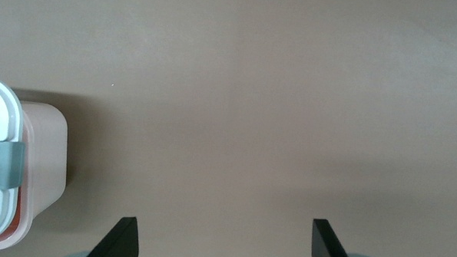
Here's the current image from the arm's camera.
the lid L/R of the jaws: left
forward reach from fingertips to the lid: 9.2 inches
